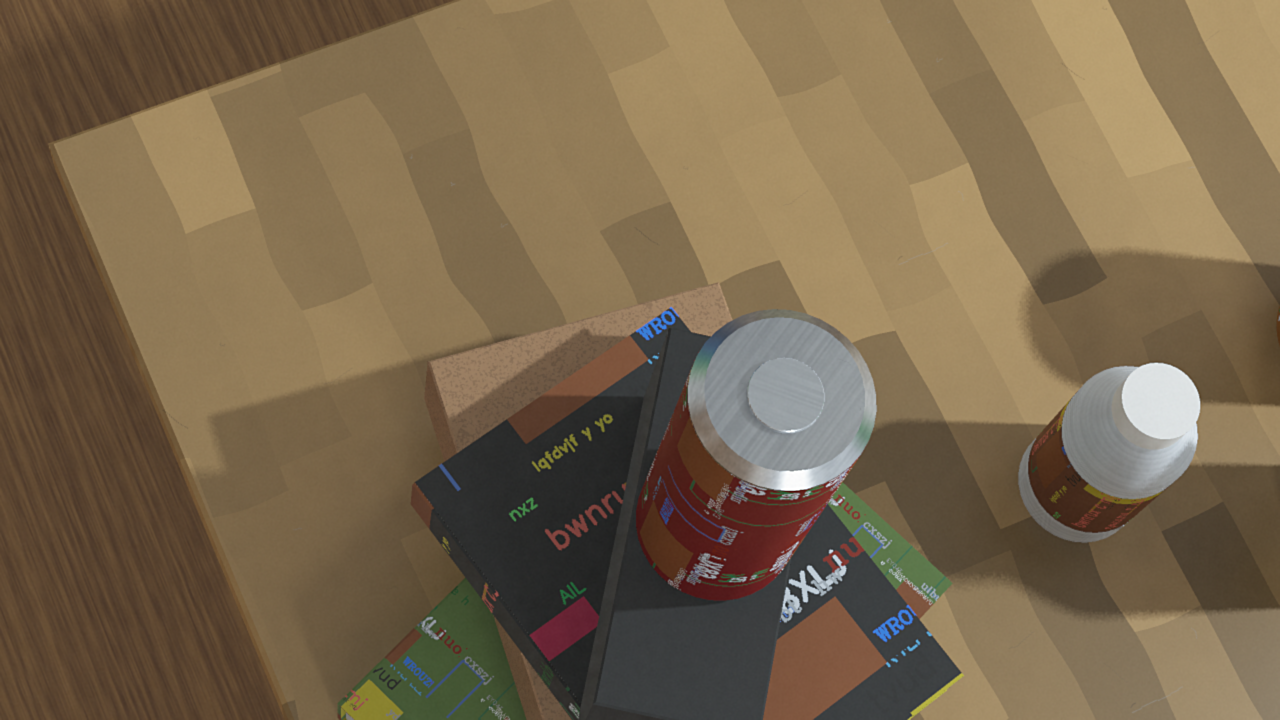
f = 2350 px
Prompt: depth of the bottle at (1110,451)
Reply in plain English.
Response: The camera sees the bottle at (1110,451) at a depth of 89.4 centimeters.

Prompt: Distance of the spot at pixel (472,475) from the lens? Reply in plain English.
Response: The camera sees the spot at pixel (472,475) at a depth of 84.7 centimeters.

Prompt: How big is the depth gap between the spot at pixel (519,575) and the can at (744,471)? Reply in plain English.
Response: Along the optical axis, the spot at pixel (519,575) is offset behind the can at (744,471) by 19.5 centimeters.

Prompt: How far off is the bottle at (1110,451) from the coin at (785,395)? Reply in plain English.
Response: Measured point to point, the coin at (785,395) and the bottle at (1110,451) are 28.6 centimeters apart.

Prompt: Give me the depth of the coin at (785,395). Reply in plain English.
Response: The depth of the coin at (785,395) is 64.6 centimeters.

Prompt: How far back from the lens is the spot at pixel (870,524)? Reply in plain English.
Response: As far as I can tell, the spot at pixel (870,524) is 93.3 centimeters from the camera.

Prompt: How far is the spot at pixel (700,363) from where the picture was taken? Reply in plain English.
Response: From where the picture was taken, the spot at pixel (700,363) is about 65.1 centimeters away.

